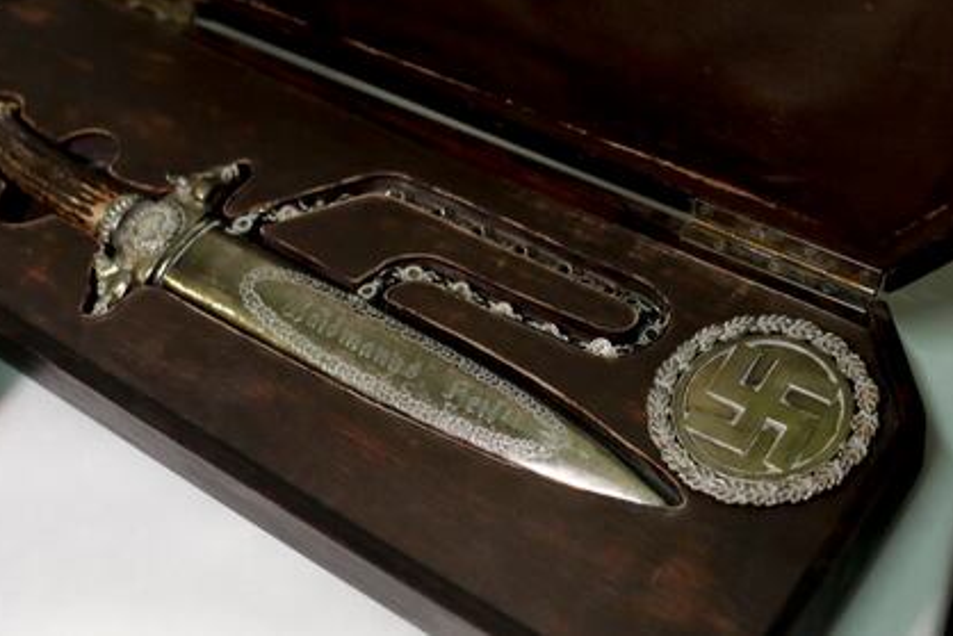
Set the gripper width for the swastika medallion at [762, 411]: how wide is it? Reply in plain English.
3.6 inches wide.
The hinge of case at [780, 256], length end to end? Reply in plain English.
Probably 3.5 inches.
